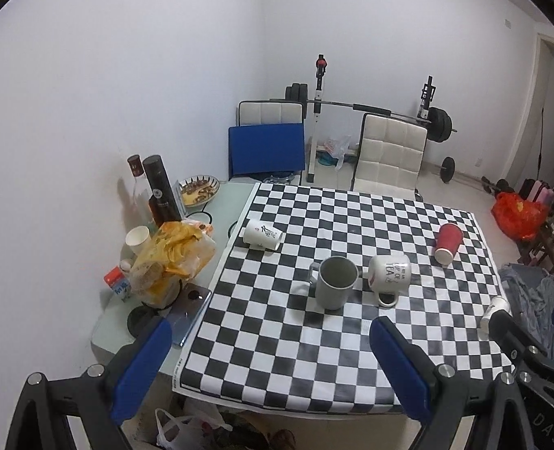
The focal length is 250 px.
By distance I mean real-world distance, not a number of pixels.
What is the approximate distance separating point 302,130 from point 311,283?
108.9 cm

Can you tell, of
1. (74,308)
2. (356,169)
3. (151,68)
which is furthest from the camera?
(356,169)

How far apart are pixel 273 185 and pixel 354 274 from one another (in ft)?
1.638

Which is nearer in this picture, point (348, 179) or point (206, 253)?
point (206, 253)

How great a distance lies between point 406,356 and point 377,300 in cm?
54.0

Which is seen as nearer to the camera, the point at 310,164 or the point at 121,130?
the point at 121,130

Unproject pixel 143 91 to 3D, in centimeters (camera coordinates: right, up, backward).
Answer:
(-39.6, 41.6, -60.1)

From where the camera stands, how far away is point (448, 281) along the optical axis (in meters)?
0.587

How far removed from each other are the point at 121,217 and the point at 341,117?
2.246m

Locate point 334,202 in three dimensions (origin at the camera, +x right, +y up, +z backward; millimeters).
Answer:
(194, 77, -831)

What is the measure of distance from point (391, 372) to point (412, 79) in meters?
2.671

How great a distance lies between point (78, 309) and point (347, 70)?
2.552 m

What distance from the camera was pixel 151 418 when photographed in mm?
665

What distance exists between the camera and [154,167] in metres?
0.564

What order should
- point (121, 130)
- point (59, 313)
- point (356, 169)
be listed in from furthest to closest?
1. point (356, 169)
2. point (121, 130)
3. point (59, 313)

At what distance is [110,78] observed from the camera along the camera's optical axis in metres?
0.452

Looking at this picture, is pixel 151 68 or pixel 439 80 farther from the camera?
pixel 439 80

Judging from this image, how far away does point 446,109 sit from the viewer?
1.977 metres

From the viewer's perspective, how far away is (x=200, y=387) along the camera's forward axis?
415mm

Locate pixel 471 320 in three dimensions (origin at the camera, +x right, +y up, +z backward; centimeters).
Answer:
(53.6, -24.5, -49.0)

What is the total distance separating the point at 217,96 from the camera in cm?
114.2

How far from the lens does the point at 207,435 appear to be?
72.1 centimetres

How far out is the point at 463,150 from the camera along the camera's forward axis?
2.219 m
